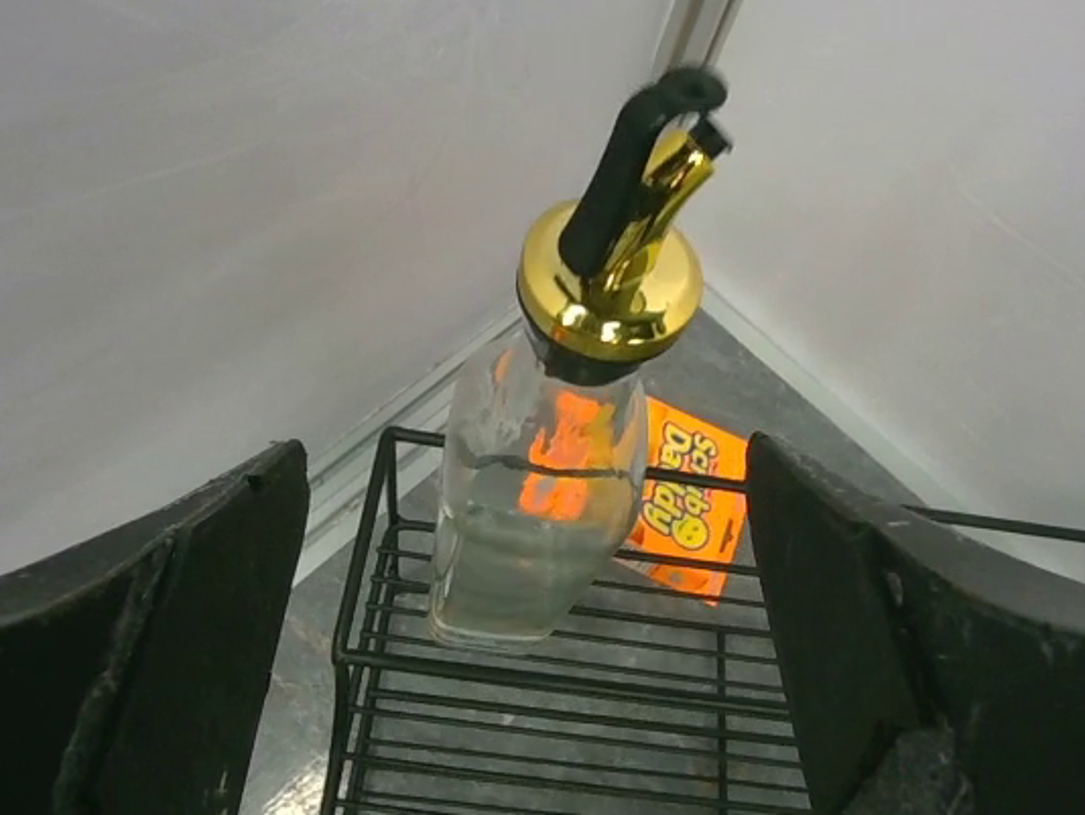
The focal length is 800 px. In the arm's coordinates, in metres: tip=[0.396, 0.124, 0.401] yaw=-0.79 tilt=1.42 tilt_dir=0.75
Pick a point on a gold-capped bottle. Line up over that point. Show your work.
Gold-capped bottle: pixel (545, 458)
Where the gripper would land: (429, 726)
Gap right in the picture ≈ 0.013 m
Gap up in the picture ≈ 0.024 m
Picture right, in the arm's axes = (cos(yaw), sin(yaw)) = (cos(-0.79), sin(-0.79)) = (0.704, -0.710)
Picture up, in the arm's axes = (-sin(yaw), cos(yaw)) = (0.710, 0.704)
Move = gap right × picture right + gap up × picture up = 0.013 × (0.704, -0.710) + 0.024 × (0.710, 0.704) = (0.026, 0.008) m
Target = tip + move = (0.396, 0.124) + (0.026, 0.008) = (0.422, 0.132) m
Distance to move = √(0.026² + 0.008²) = 0.027 m
Lined up already (within 0.02 m)? 0.027 ≥ 0.02, so no
